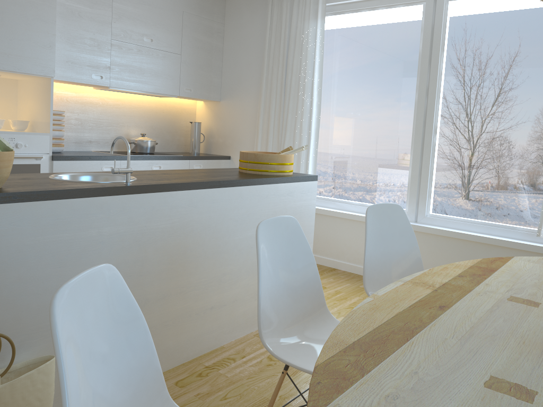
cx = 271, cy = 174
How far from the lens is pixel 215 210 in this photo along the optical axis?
2.52 m

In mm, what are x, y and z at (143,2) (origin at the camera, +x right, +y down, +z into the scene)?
(-1190, -1595, 4361)

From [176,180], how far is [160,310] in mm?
648

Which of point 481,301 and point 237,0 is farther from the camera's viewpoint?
point 237,0

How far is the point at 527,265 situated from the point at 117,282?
5.60 feet

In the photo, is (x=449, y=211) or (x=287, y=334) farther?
(x=449, y=211)

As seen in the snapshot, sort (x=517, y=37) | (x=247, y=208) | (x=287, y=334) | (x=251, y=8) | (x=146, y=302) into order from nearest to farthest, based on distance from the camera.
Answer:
1. (x=287, y=334)
2. (x=146, y=302)
3. (x=247, y=208)
4. (x=517, y=37)
5. (x=251, y=8)

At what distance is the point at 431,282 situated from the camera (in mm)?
1665

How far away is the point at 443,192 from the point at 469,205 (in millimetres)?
229

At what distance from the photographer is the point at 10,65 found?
3.32 meters

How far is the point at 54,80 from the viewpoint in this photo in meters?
3.90

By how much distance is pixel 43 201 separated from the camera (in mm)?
1782

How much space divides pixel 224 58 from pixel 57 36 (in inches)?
74.7

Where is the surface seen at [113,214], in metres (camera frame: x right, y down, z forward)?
(-0.68, 0.17, 2.03)

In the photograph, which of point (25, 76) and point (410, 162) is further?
point (410, 162)

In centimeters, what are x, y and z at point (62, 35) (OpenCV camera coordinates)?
(-169, -112, 380)

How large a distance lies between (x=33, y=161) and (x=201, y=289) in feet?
6.22

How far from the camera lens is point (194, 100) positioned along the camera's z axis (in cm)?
549

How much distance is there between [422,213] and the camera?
3.95 meters

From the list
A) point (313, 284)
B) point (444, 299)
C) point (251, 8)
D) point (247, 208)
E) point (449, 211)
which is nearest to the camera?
point (444, 299)

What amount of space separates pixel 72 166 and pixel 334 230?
2352 mm

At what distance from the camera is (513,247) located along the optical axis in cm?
343

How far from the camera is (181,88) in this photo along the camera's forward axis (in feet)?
15.8
